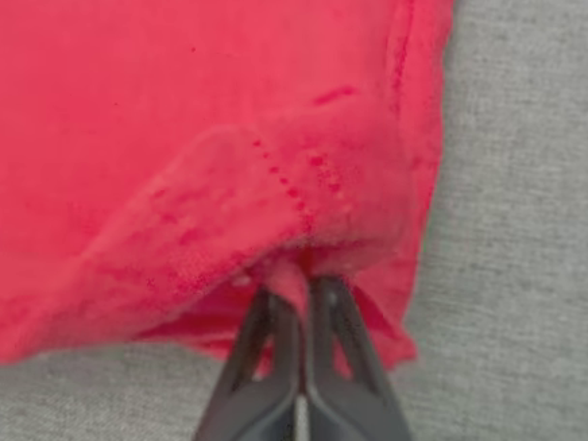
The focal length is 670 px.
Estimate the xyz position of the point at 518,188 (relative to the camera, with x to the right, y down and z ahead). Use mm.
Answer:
(56, -8, 165)

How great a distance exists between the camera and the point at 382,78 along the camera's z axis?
0.571 feet

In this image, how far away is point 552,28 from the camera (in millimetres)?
182

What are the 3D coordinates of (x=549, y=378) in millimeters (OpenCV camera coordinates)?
(58, 36, 147)

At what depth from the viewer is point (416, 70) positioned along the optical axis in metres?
0.176

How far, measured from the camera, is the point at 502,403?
147 millimetres

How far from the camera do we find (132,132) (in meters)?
0.183

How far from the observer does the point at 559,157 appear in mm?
167

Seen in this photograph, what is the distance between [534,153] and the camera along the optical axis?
0.551ft

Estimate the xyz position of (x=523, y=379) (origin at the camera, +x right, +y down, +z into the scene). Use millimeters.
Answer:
(52, 36, 148)

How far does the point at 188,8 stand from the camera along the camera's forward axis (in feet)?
0.648

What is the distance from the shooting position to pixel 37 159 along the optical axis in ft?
0.606

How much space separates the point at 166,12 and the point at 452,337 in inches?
4.91
